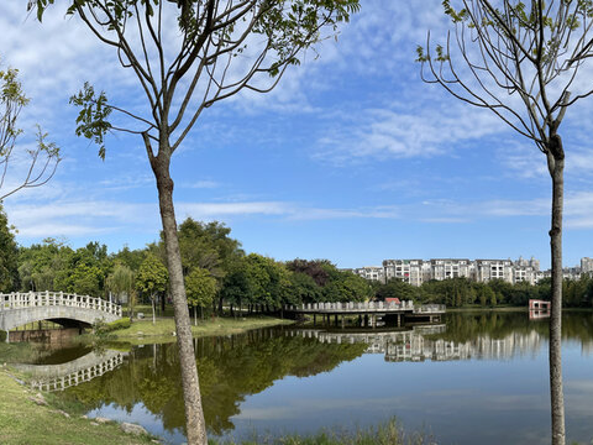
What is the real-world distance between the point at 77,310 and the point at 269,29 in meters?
31.5

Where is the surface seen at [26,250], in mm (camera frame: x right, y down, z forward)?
(-30294, 3122, 68150)

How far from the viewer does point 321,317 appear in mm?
70407

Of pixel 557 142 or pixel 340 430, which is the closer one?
pixel 557 142

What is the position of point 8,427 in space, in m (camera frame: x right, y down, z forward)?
(-4.82, 3.41, 10.12)

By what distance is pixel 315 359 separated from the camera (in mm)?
29147

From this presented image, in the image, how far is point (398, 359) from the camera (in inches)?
1164

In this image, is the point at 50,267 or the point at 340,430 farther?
the point at 50,267

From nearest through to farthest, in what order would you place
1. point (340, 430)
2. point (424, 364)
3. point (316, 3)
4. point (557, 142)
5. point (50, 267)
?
point (557, 142) → point (316, 3) → point (340, 430) → point (424, 364) → point (50, 267)

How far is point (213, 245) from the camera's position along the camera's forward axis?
49689mm

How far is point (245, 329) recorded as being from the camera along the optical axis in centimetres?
4595

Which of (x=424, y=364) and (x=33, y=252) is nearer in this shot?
(x=424, y=364)

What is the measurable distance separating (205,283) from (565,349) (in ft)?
71.1

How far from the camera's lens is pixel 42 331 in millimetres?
36083

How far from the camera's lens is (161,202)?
6146 mm

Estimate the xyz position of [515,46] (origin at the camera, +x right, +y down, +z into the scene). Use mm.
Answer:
(2083, -1681, 6082)

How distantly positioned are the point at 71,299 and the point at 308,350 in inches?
579

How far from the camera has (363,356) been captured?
101 feet

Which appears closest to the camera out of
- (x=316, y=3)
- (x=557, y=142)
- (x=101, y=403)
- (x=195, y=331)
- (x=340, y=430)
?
(x=557, y=142)

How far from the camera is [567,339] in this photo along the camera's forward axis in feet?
119

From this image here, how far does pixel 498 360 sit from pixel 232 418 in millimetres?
16604

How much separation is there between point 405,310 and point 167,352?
32842mm

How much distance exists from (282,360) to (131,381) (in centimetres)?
924
